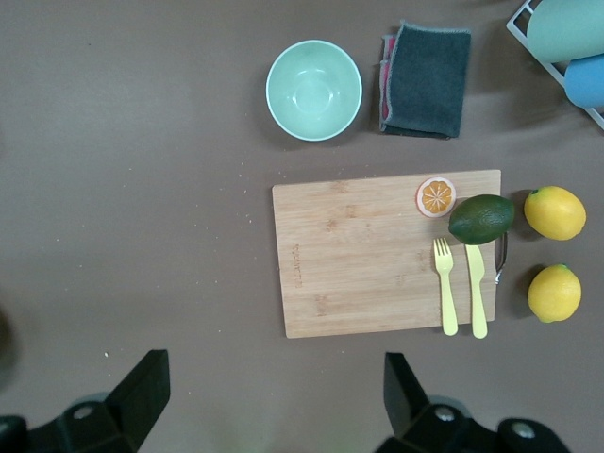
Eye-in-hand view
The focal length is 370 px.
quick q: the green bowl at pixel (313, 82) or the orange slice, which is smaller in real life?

the orange slice

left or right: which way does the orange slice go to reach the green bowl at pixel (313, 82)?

left

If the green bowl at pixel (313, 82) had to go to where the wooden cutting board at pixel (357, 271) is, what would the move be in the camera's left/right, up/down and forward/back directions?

6.7 centimetres to the right, 26.1 centimetres down, 6.1 centimetres forward

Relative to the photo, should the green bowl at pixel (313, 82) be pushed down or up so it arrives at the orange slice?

down

